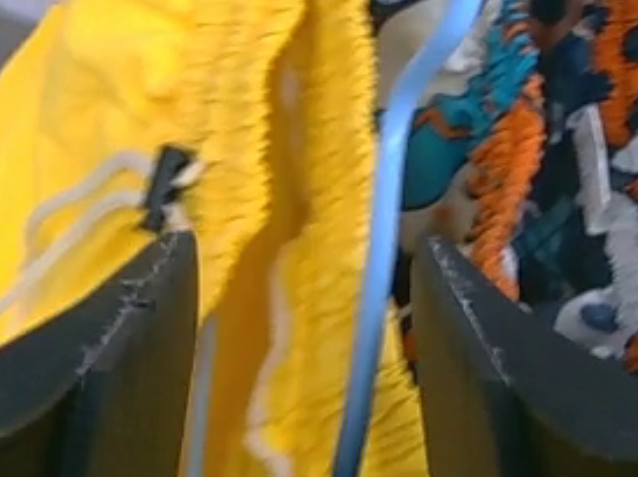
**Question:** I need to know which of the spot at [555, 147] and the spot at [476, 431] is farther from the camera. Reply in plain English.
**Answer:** My answer is the spot at [555, 147].

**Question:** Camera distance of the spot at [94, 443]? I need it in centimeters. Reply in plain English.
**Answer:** The spot at [94, 443] sits about 8.3cm away.

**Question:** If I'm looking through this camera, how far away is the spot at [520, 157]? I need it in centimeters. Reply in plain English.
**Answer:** Maybe 19.6cm.

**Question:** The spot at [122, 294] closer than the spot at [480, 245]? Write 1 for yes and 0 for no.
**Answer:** 1

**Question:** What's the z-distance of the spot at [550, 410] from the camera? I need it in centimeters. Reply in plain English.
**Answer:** The camera is 7.9cm from the spot at [550, 410].

